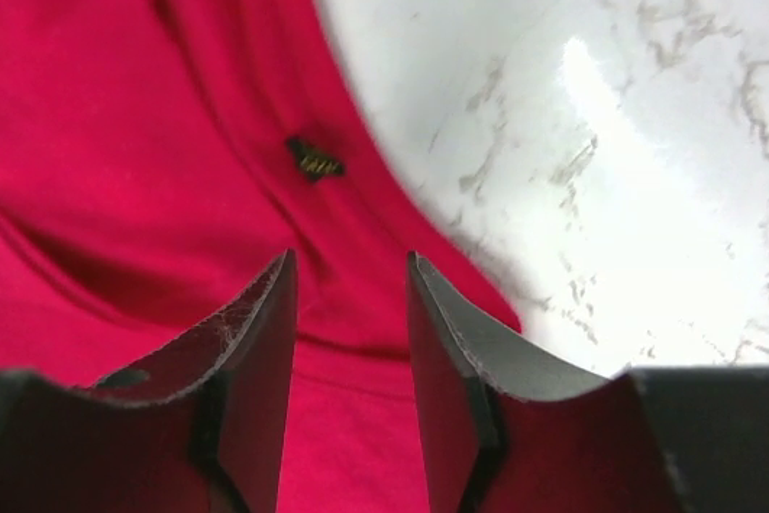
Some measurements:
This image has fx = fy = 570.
Where does the red cloth at (113, 57) sit laterally compared with the fingertips?
Answer: left: 0.075 m
How far ahead of your fingertips is the red cloth at (113, 57), counting only the way the gripper faces?
Answer: 0.069 m
